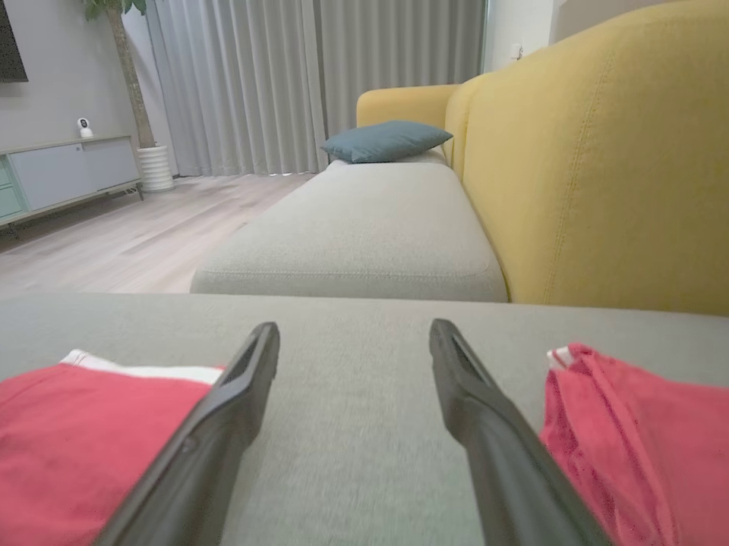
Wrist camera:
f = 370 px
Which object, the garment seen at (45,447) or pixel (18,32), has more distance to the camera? pixel (18,32)
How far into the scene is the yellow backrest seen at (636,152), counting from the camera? 0.434 m
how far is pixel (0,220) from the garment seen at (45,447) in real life 2.475 m
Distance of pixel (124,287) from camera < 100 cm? nope
